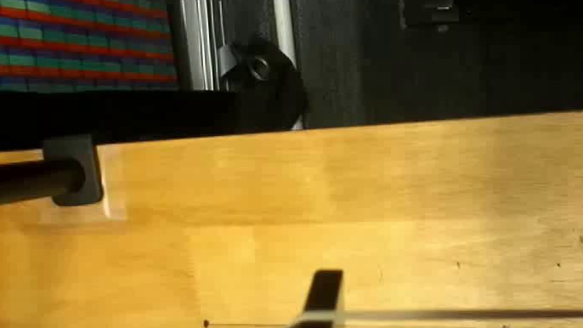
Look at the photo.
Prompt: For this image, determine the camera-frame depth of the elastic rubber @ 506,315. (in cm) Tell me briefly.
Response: Around 39.7cm.

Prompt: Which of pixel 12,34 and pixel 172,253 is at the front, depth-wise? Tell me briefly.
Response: Pixel 172,253, by the look of it.

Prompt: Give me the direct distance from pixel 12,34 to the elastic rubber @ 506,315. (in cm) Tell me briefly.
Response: Estimated: 79.3cm.

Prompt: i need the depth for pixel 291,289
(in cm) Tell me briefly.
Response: 46.2cm.

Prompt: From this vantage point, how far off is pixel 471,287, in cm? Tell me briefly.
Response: 40.5cm from the camera.

